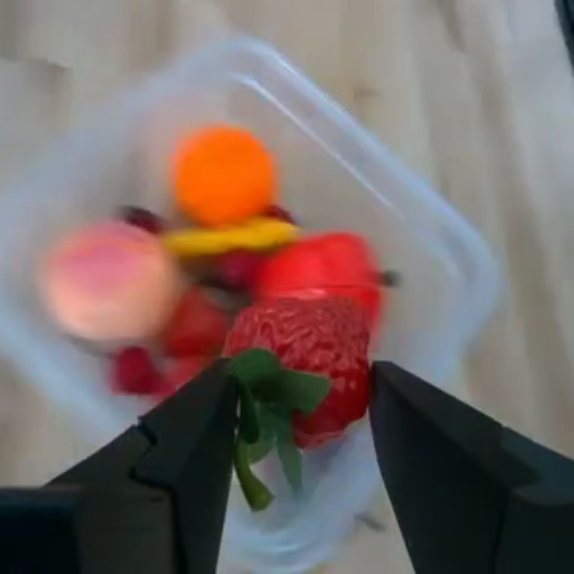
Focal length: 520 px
**Question:** For the smaller berry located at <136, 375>, the stationary target, which direction must the large red fruit located at <310, 329> be moved horizontally in the image?
**Answer:** Left.

**Question:** The smaller berry stays put; to reach it, must the large red fruit located at <310, 329> move farther from the camera or closer to it?
**Answer:** Farther.

